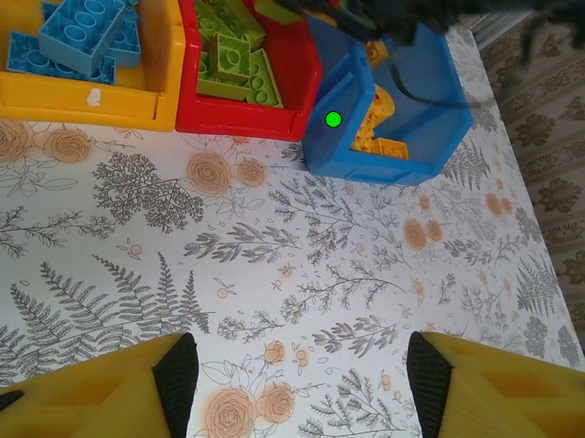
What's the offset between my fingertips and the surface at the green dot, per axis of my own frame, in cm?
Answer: right 3.1; up 1.4; forward 25.4
